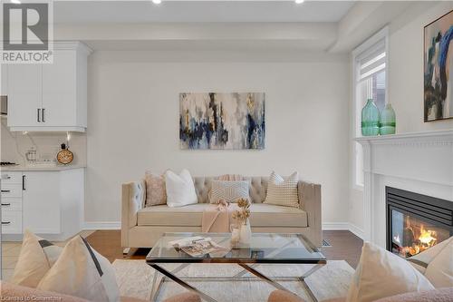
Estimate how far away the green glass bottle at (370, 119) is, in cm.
337.7
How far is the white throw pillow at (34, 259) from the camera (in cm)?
111.9
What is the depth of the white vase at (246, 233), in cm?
258.4
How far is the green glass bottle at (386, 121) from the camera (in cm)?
322.3
